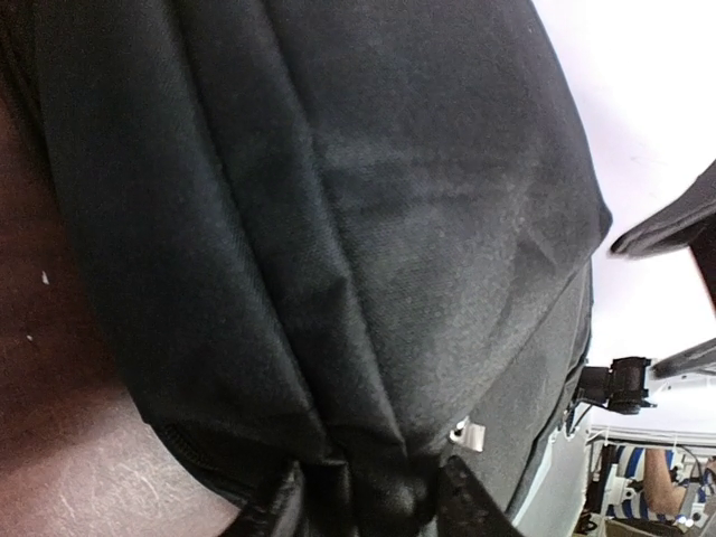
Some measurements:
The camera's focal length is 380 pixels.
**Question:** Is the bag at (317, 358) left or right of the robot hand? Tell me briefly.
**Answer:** Horizontally, the bag at (317, 358) is offset from the gripper to the left.

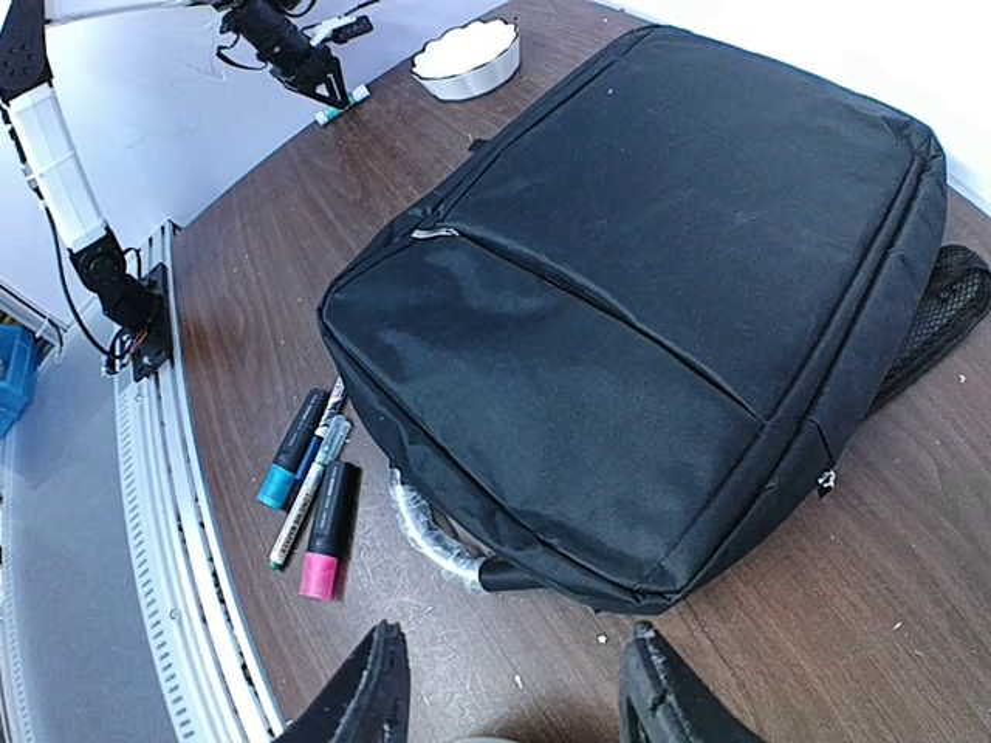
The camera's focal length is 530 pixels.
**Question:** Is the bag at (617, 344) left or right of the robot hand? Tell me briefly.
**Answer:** Horizontally, the bag at (617, 344) is offset from the gripper to the right.

